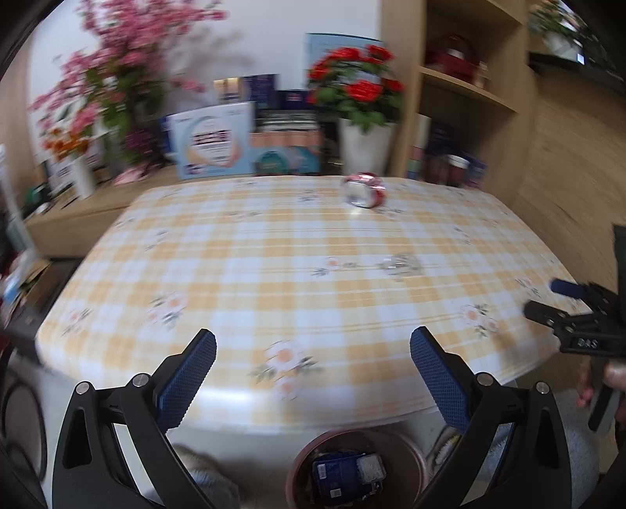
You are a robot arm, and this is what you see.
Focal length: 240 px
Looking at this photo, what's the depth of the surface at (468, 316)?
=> I'd estimate 289 mm.
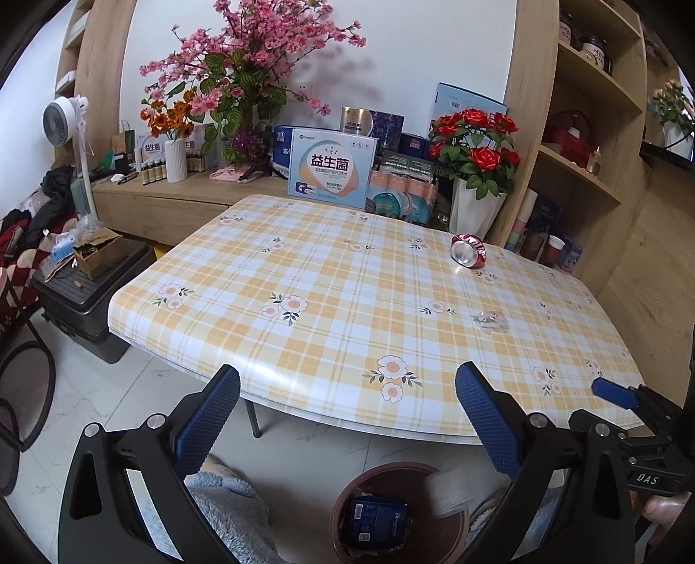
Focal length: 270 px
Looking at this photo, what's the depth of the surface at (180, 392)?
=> I'd estimate 696 mm.
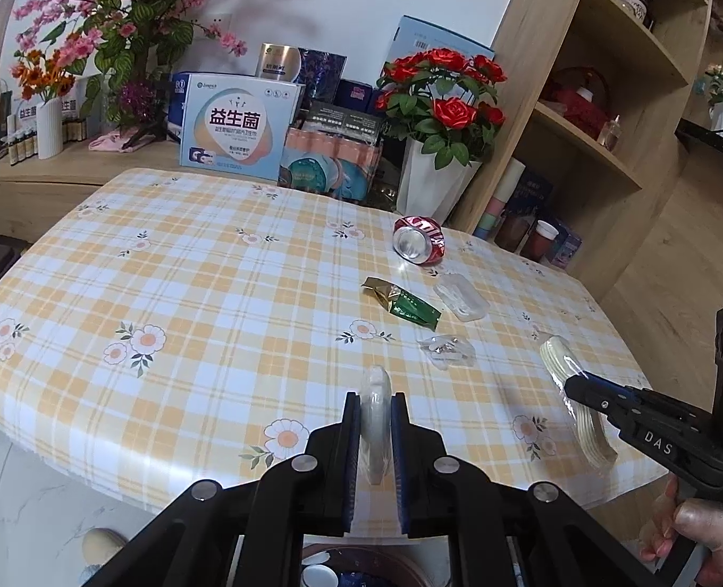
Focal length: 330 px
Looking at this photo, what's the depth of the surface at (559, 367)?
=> I'd estimate 214 mm.
